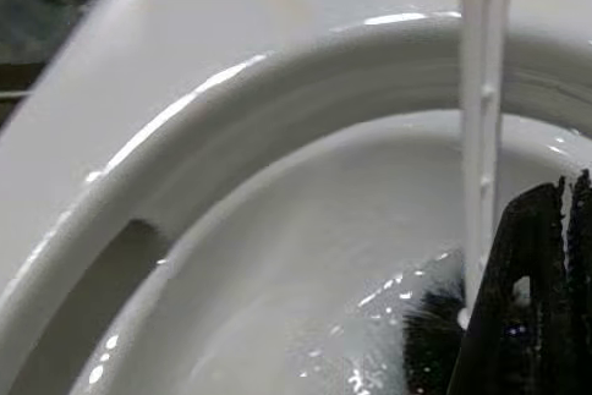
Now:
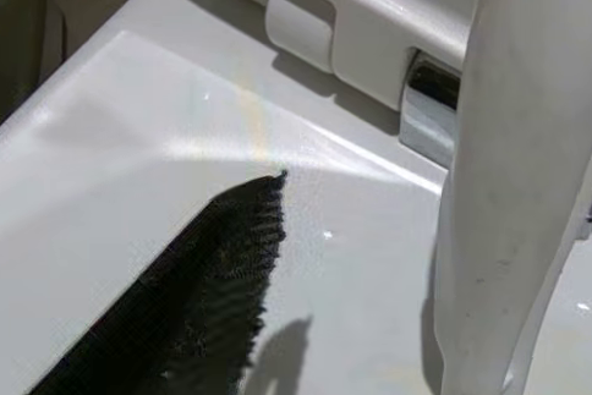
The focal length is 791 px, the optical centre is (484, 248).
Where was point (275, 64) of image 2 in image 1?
out of view
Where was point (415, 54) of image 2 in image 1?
out of view
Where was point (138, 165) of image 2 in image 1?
out of view
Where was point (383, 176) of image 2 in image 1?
out of view
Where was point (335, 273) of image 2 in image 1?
out of view
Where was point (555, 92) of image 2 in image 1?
out of view
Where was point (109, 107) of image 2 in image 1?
out of view
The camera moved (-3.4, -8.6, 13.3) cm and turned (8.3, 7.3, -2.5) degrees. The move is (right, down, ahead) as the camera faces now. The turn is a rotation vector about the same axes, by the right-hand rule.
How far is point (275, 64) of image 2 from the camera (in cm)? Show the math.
In image 1: out of view, so can't triangulate
Estimated depth ≈ 21.5 cm
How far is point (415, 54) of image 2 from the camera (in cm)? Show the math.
In image 1: out of view, so can't triangulate
Estimated depth ≈ 18.7 cm
